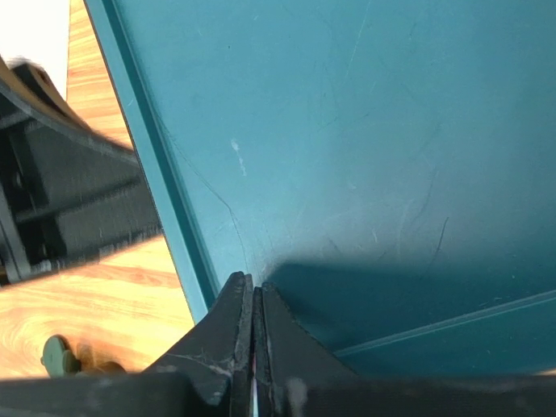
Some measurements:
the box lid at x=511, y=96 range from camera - 104 millimetres
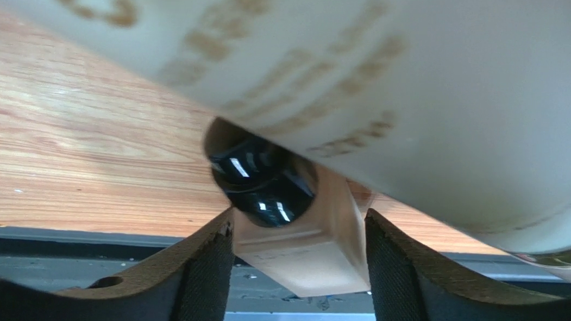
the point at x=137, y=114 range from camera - 99 millimetres
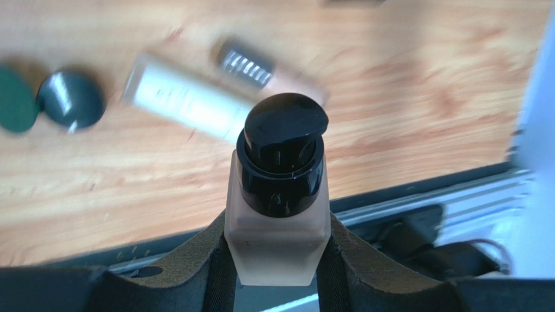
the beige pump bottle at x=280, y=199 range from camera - 87 millimetres
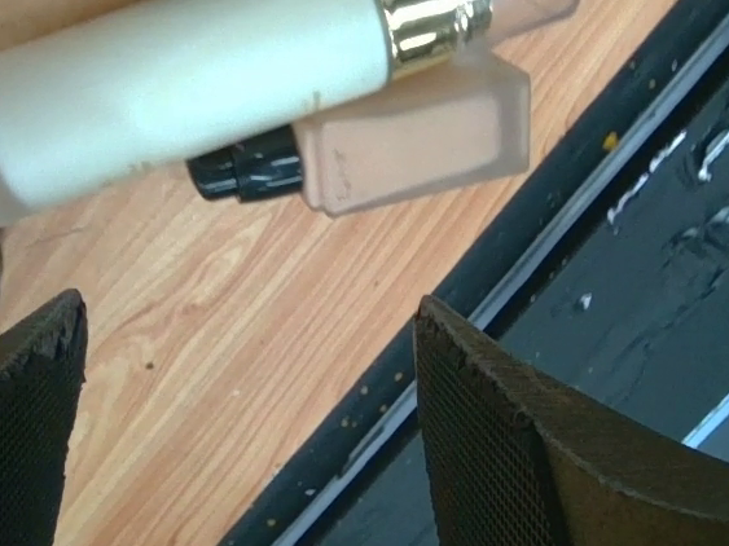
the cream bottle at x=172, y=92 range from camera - 200 millimetres
